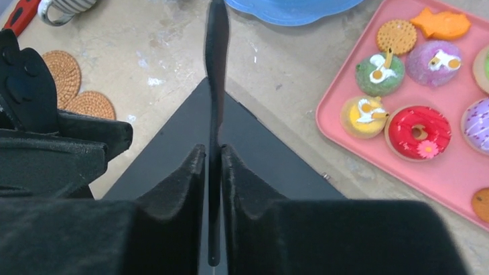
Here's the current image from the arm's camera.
Q1. Would at least one of these be false in the camera view: 'the round purple cake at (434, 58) is right of the gripper', 'the gripper is left of the round purple cake'?
A1. No.

Q2. To spot the round purple cake near the beginning of an edge-to-edge sweep of the photo, should the sweep begin at the left or right edge?
A2. Right.

